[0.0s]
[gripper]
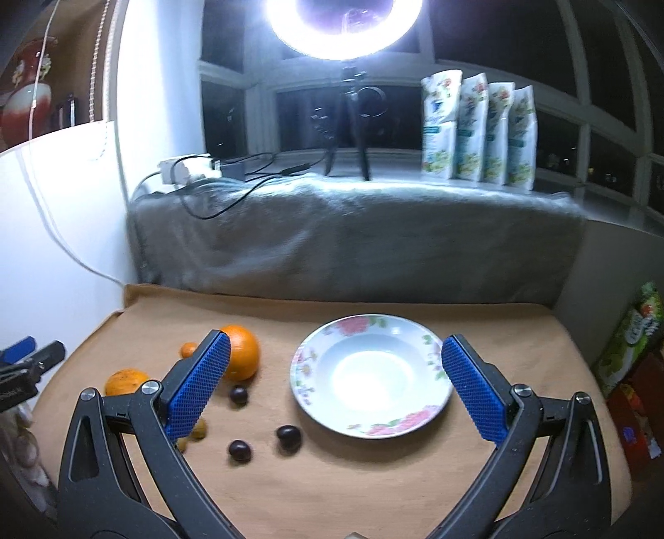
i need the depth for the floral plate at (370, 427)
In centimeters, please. About 20.3 cm.
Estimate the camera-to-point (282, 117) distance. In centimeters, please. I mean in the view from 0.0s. About 99.0 cm.
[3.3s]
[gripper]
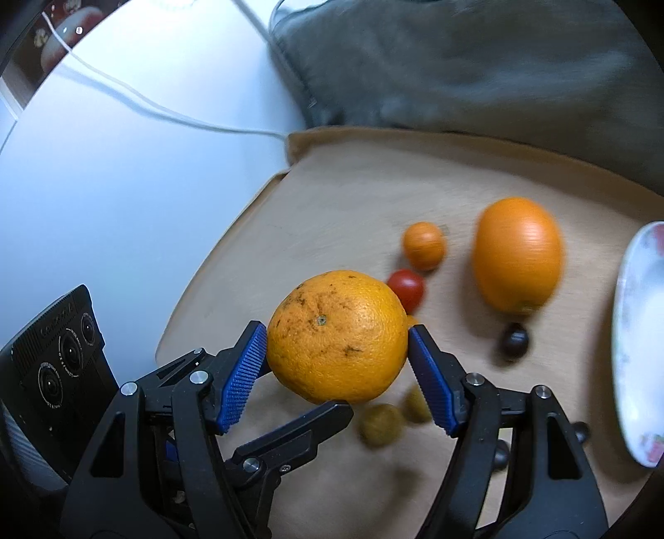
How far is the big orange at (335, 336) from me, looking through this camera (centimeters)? About 10.0 cm.
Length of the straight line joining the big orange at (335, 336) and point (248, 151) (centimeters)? About 31.1 cm.
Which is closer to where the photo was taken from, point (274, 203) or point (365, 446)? Point (365, 446).
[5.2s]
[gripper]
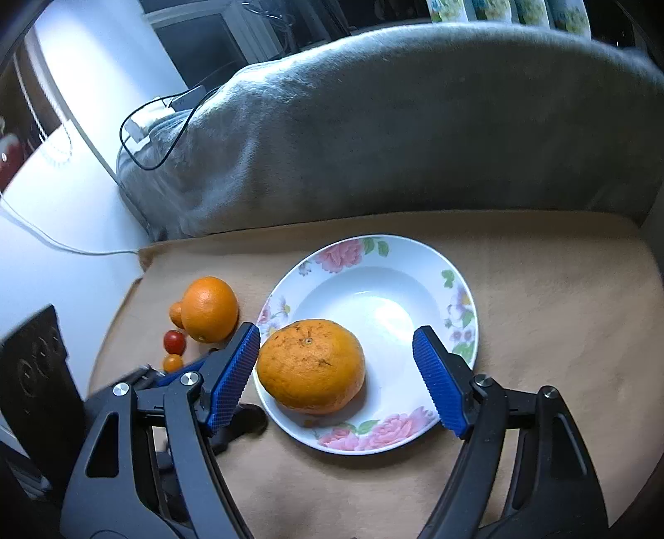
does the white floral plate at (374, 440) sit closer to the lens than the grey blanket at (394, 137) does Yes.
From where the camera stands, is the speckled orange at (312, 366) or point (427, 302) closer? The speckled orange at (312, 366).
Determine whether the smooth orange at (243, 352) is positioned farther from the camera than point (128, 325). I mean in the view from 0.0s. No.
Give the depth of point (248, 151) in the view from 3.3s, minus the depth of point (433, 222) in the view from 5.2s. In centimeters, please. 9.0 cm.
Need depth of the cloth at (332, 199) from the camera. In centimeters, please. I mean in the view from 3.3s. About 28.2 cm.
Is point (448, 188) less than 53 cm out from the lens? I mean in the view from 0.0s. Yes.
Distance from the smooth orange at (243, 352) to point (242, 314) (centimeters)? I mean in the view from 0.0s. About 13.7 cm.
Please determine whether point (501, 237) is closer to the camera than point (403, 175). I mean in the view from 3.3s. Yes.
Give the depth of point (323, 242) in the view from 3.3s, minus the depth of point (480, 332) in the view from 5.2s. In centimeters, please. 8.8 cm.
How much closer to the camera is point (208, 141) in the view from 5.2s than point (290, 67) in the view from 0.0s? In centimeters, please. 58.0 cm.
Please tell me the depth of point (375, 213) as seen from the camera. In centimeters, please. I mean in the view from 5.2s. About 25.5 cm.
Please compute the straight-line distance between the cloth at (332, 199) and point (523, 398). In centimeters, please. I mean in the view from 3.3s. About 26.0 cm.
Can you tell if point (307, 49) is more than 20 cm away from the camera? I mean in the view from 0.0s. Yes.
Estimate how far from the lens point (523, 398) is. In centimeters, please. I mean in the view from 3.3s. About 6.2 cm.
